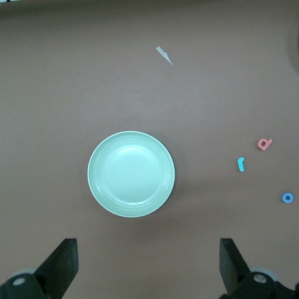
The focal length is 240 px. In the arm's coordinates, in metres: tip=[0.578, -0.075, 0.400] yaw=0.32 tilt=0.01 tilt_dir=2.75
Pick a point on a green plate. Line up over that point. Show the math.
Green plate: at (130, 174)
Spot straight below the gripper: (161, 164)
Error right in the picture ~ -0.070 m
Error up in the picture ~ -0.021 m
Picture right, in the arm's axes = (cos(yaw), sin(yaw)) = (cos(0.32), sin(0.32)) = (0.949, 0.315)
Picture up, in the arm's axes = (-sin(yaw), cos(yaw)) = (-0.315, 0.949)
Move = error right * picture right + error up * picture up = -0.070 * (0.949, 0.315) + (-0.021) * (-0.315, 0.949) = (-0.060, -0.042) m
Goal = tip + move = (0.578, -0.075) + (-0.060, -0.042) = (0.518, -0.117) m
Distance to move = sqrt((-0.060)**2 + (-0.042)**2) = 0.073 m
Lined up to begin with (within 0.02 m)? 0.073 >= 0.02, so no
